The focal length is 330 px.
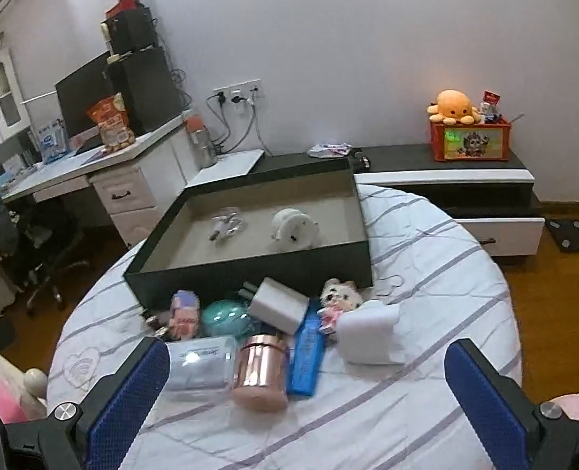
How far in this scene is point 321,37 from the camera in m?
1.224

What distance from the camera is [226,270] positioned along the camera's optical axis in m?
0.327

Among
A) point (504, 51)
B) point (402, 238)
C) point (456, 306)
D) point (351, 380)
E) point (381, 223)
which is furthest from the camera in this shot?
point (504, 51)

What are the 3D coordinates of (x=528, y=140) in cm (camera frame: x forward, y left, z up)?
(122.0, -112.4, 46.6)

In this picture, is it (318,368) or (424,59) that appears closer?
(318,368)

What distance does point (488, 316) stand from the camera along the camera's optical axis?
0.262 meters

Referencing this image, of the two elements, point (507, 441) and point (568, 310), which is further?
point (568, 310)

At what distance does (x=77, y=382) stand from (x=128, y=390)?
32.7 cm

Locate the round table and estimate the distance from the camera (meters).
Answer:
(311, 459), 0.201 meters

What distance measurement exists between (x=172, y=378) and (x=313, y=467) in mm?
142

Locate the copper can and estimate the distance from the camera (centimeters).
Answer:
(259, 372), 24.1 centimeters

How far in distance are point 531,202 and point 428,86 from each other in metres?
0.650

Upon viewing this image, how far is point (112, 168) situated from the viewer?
118.8 cm

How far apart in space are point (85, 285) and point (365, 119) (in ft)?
6.080

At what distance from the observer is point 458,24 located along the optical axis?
103.6cm

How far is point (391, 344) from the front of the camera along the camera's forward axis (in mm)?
271

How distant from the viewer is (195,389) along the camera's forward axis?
0.831ft

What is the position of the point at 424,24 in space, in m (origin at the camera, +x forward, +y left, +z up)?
(1.082, -0.543, 0.883)

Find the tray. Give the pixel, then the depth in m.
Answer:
[252,264], 0.320 m

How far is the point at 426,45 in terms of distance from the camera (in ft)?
3.723
